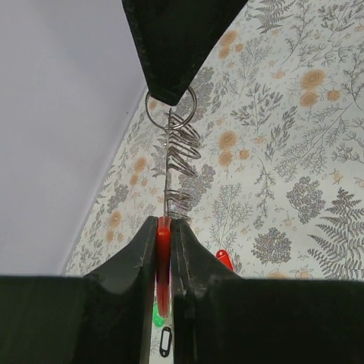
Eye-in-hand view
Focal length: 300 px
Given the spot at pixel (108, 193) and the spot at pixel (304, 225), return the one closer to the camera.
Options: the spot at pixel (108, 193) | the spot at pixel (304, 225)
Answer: the spot at pixel (304, 225)
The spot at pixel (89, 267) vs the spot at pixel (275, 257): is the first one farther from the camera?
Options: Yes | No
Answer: Yes
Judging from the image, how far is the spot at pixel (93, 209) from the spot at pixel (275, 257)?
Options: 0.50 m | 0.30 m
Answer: 0.50 m
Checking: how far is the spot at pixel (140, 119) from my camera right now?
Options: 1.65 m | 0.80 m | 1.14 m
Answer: 0.80 m
